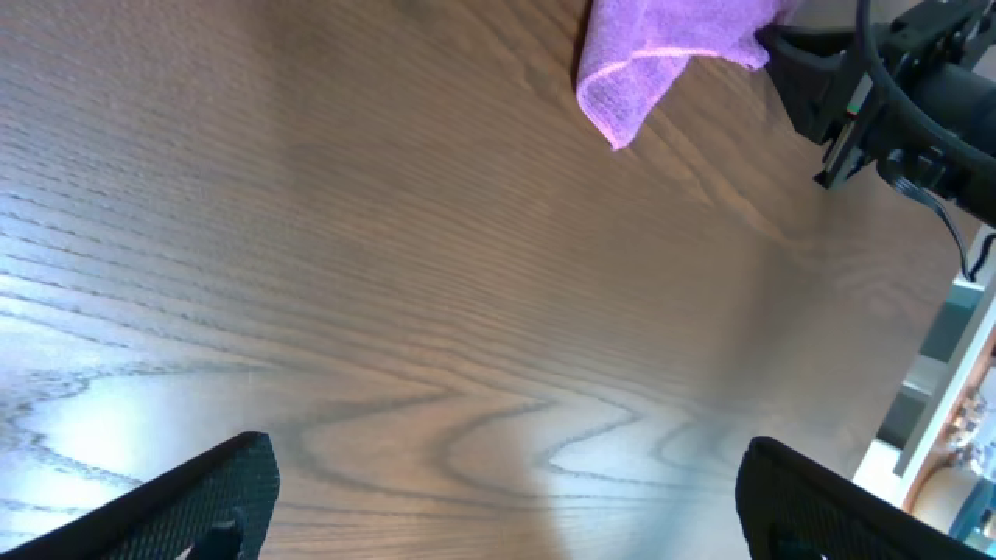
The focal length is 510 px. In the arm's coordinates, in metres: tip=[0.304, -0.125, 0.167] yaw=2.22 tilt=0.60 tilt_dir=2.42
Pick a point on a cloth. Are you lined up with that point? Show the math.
Cloth: pixel (648, 33)
Spot straight below the gripper: (285, 242)
Error right in the picture ~ 0.200 m
Error up in the picture ~ 0.101 m
Picture right, in the arm's axes = (cos(yaw), sin(yaw)) = (cos(2.22), sin(2.22)) = (-0.605, 0.797)
Picture up, in the arm's axes = (-sin(yaw), cos(yaw)) = (-0.797, -0.605)
Move = error right * picture right + error up * picture up = 0.200 * (-0.605, 0.797) + 0.101 * (-0.797, -0.605) = (-0.201, 0.098) m
New position = tip + move = (0.304, -0.125) + (-0.201, 0.098) = (0.103, -0.027) m
Distance to move = sqrt((-0.201)**2 + 0.098**2) = 0.224 m
Lined up (within 0.02 m)? 0.224 >= 0.02, so no
